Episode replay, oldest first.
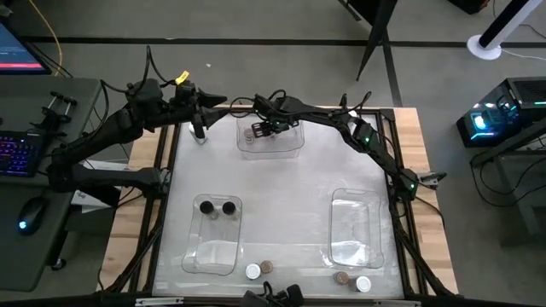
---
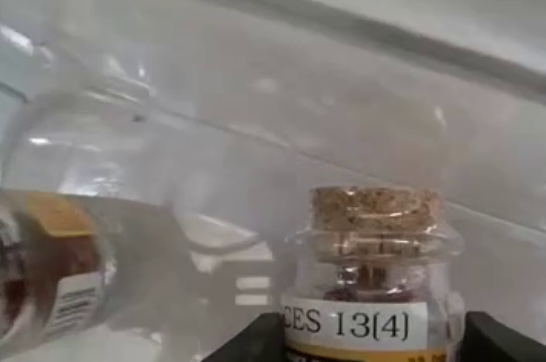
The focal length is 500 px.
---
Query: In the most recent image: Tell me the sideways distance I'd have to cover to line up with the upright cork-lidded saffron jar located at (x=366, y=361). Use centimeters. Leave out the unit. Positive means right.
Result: -0.4
